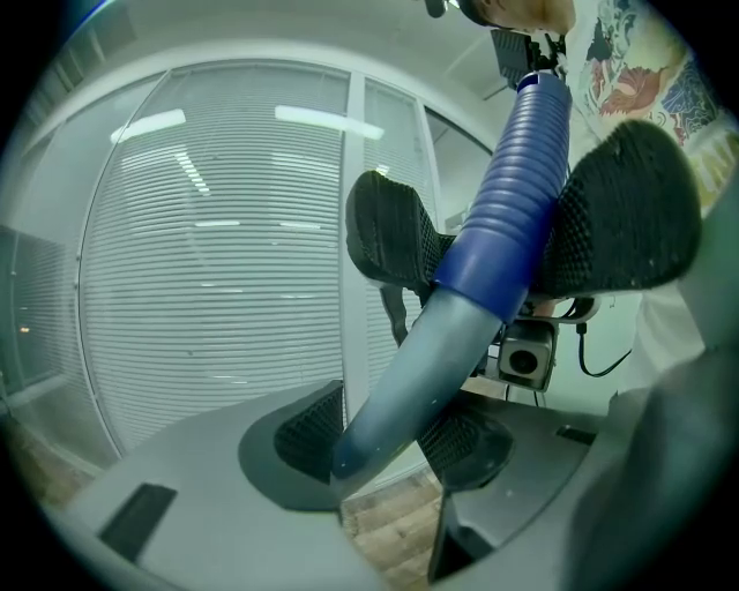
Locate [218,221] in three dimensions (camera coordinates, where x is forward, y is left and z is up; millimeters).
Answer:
(451, 524, 254)

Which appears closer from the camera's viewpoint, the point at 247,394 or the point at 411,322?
the point at 247,394

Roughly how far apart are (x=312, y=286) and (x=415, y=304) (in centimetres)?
43.5

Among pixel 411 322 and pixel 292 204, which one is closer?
pixel 292 204

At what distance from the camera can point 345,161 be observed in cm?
62.0

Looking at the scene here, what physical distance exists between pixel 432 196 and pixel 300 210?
0.66 m

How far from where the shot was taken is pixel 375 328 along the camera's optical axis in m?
0.68

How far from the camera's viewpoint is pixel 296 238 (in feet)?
1.84

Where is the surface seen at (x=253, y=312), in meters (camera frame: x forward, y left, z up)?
(0.504, 0.391, -0.055)

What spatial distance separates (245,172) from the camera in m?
0.47

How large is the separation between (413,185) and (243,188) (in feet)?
2.45

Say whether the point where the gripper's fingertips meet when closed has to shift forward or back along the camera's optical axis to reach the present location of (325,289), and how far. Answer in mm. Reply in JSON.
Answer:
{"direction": "forward", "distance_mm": 491}

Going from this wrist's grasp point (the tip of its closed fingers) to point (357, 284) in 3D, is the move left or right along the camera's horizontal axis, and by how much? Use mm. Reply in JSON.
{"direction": "left", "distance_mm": 66}

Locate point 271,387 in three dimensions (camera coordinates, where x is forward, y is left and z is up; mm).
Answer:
(515, 351, -320)

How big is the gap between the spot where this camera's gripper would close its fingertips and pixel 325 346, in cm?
53.5

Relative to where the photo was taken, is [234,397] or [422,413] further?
[234,397]

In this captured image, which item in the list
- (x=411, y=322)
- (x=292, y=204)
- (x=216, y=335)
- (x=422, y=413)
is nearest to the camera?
(x=422, y=413)

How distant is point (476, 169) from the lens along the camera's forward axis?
139.8 cm

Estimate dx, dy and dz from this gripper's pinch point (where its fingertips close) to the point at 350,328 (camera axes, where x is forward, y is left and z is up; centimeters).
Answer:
(52.0, 9.1, -6.8)

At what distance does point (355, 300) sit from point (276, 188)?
0.51m

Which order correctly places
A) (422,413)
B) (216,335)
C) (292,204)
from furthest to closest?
(292,204) → (216,335) → (422,413)

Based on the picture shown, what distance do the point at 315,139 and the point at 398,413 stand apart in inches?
35.95

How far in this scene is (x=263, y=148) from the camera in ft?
1.62

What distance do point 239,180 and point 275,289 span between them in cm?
43.0

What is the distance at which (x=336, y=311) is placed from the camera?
61.7 cm

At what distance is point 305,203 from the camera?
570 mm

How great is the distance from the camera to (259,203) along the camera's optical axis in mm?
505
